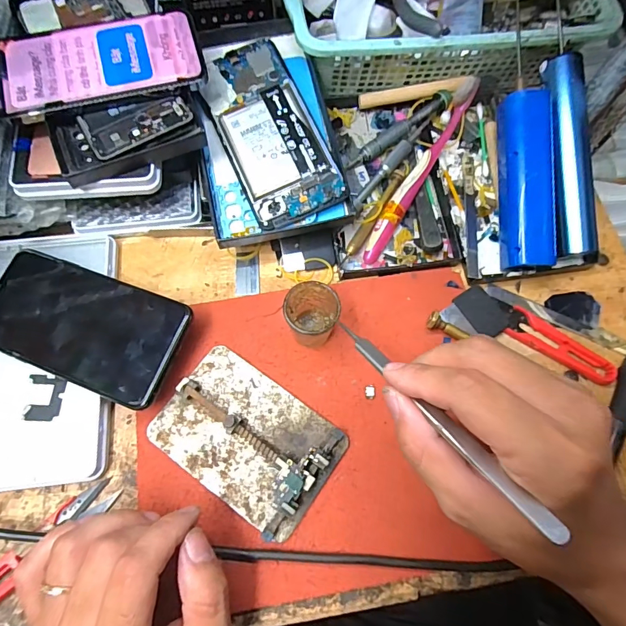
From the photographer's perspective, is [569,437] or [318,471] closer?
[569,437]

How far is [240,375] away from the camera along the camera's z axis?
30.2 centimetres

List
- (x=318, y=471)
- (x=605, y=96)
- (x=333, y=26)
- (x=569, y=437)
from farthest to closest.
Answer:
(x=333, y=26)
(x=605, y=96)
(x=318, y=471)
(x=569, y=437)

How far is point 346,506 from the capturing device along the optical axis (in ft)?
0.908

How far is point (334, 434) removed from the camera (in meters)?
0.281

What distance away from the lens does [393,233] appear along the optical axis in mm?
344

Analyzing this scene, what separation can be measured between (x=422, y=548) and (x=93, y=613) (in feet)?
0.597

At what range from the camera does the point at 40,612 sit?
8.29 inches

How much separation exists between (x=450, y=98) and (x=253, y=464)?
0.333 meters

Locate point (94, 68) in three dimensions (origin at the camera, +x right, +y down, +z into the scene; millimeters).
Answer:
(-149, -167, 289)

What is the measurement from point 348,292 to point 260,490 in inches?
6.11

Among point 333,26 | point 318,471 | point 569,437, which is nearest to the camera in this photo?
point 569,437

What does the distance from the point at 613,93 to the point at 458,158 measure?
0.115 metres

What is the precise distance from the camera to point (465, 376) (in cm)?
18.4

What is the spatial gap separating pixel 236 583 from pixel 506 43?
431 mm

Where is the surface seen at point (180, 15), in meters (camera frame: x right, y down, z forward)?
(-0.096, -0.215, 0.307)

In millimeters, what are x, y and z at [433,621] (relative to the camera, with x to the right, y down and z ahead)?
(116, 298, 410)

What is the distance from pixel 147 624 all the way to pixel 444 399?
0.171m

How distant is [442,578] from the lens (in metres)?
0.268

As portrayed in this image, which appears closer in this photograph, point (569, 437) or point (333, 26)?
point (569, 437)

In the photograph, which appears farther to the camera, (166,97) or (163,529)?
(166,97)

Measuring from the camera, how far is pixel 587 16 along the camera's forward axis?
0.354 m

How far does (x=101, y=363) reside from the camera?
283 millimetres
